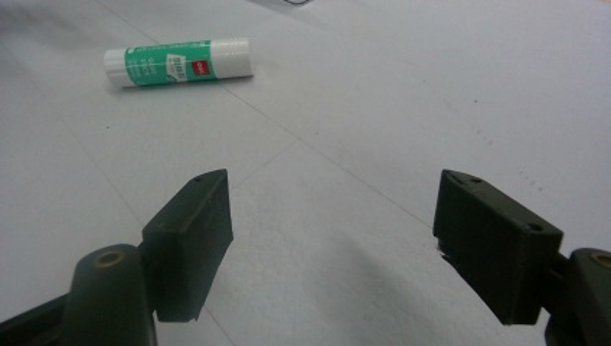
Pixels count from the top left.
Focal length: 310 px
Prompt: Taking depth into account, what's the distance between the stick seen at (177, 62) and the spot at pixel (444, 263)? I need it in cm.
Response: The distance is about 19.4 cm.

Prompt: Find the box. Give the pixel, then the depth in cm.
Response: I can't spot any box.

